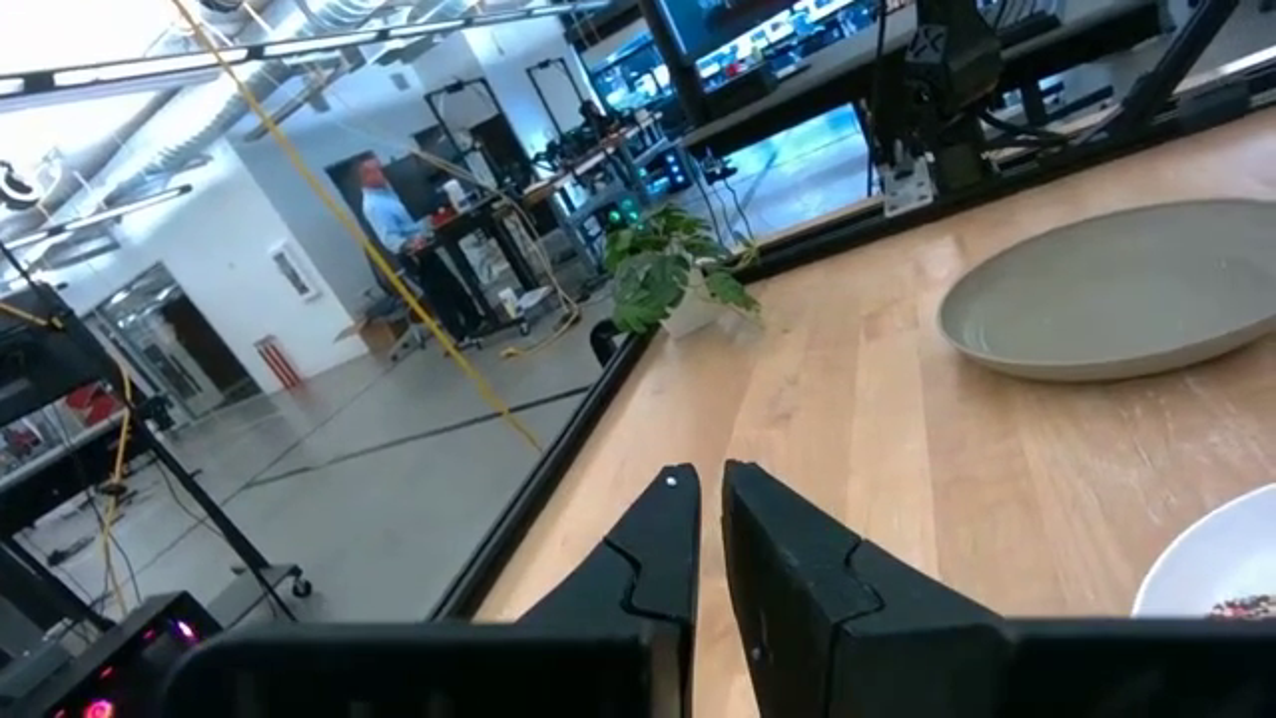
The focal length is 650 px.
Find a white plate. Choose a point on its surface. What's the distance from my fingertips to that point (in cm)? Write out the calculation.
Where the fingertips would meet: pixel (703, 478), depth ~ 11.0 cm
White plate: pixel (1217, 567), depth ~ 22.6 cm
Forward = object depth - fingertip depth = 22.6 - 11.0 = 11.6 cm
Right of the fingertips ~ 19.3 cm
Down from the fingertips ~ 5.2 cm
Total distance = sqrt(forward**2 + right**2 + down**2) = sqrt(11.6**2 + 19.3**2 + 5.2**2) = 23.1 cm
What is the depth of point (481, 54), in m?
4.835
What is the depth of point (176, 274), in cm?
498.6
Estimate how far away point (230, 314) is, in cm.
515.2
